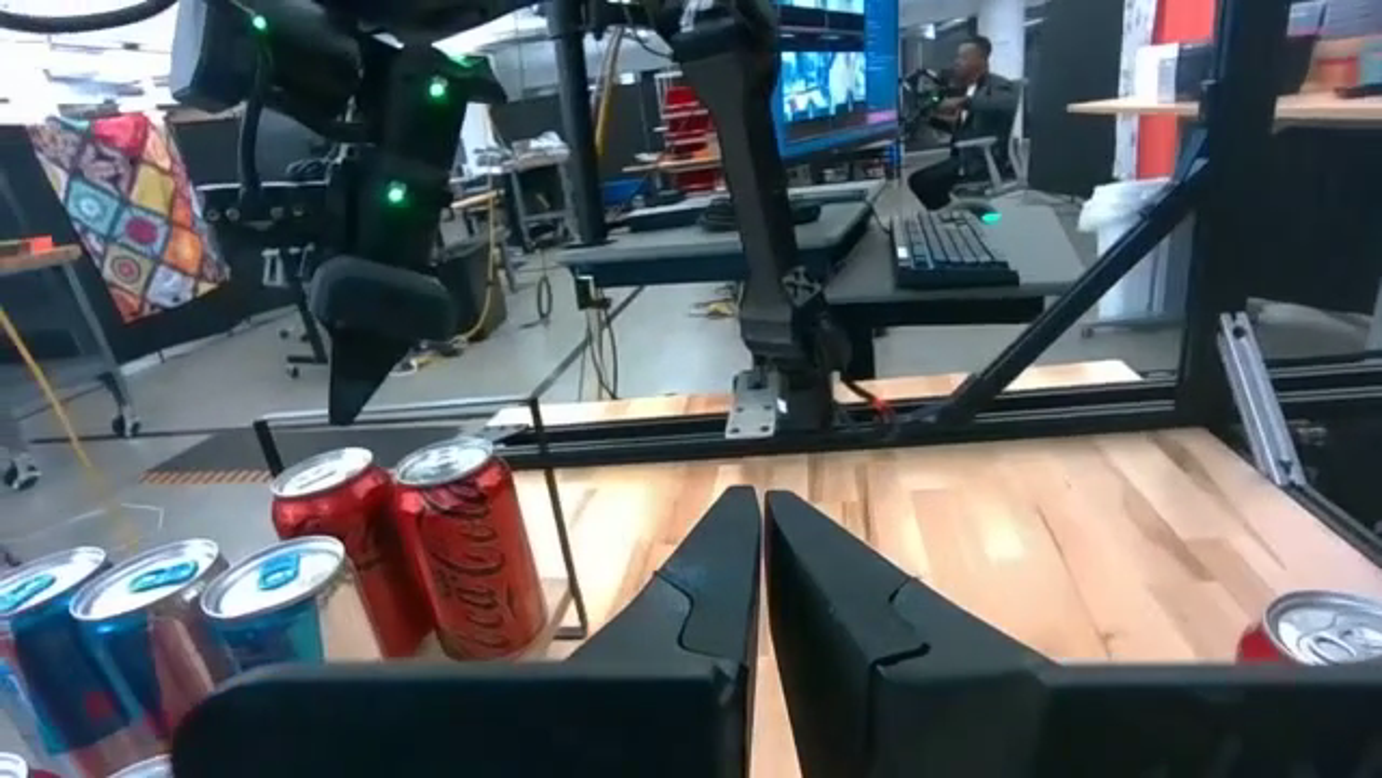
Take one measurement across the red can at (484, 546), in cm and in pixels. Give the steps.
Physical size ~ 6.2 cm
Edge pixels: (413, 565), (526, 536)
Size in the image = sqrt((526 - 413)**2 + (565 - 536)**2) = 117 px
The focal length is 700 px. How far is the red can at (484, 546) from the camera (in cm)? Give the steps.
Depth = focal length * physical size / size in the image = 700 * 6.2 / 117 = 37.1 cm
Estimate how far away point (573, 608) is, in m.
0.514
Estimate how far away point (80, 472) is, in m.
3.214
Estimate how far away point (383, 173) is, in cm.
35.8
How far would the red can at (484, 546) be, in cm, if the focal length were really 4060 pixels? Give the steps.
Depth = focal length * physical size / size in the image = 4060 * 6.2 / 117 = 215.1 cm
